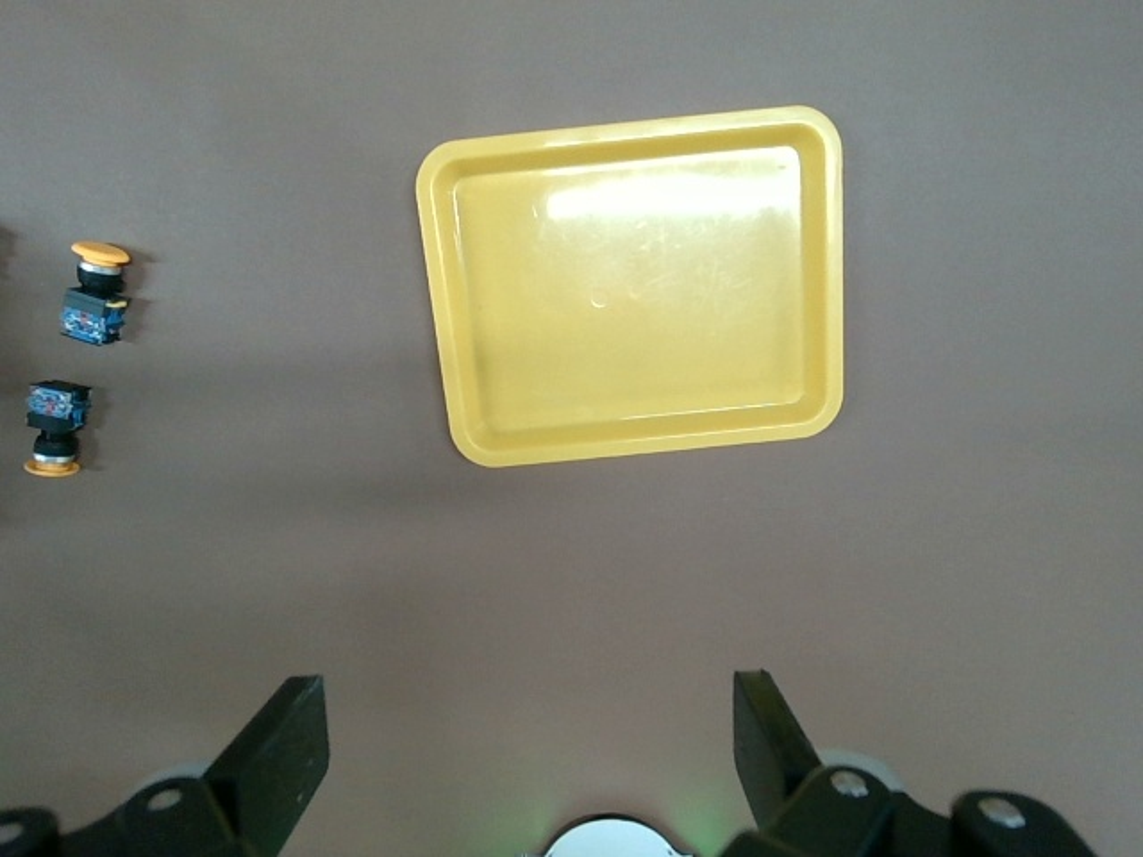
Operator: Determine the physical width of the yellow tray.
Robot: 0.332 metres
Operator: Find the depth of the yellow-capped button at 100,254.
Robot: 0.549 metres
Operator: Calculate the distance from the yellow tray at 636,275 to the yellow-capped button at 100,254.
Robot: 0.434 metres
